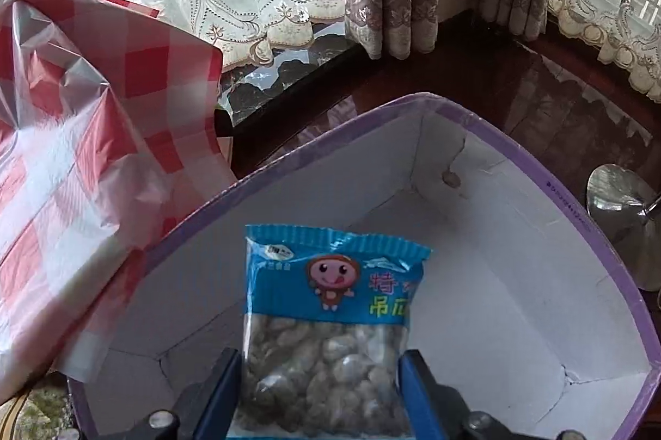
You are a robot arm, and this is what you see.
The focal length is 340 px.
Estimate the blue packet at (325, 336)'s real width, not how big it looks in the image.
A: 12 cm B: 6 cm
B
Report the depth value at the blue packet at (325, 336).
A: 24 cm B: 12 cm C: 6 cm
B
